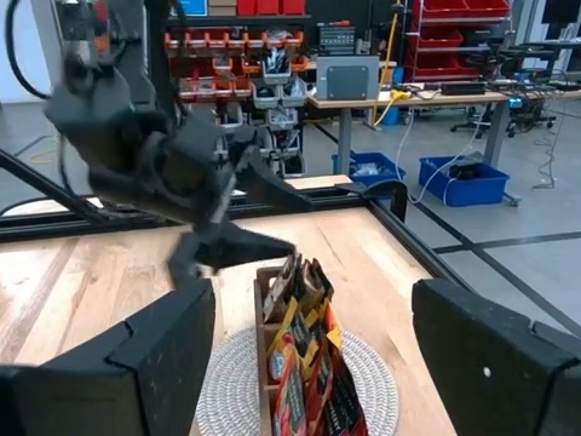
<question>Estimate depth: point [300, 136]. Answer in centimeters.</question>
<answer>235.8 cm</answer>
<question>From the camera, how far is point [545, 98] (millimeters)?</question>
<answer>2447 mm</answer>
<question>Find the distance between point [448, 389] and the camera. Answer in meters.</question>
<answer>0.088 m</answer>
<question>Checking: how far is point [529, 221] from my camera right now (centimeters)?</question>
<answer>244.8 cm</answer>
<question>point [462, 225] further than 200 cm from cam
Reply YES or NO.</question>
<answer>YES</answer>
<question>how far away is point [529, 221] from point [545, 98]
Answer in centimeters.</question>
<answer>75.7 cm</answer>
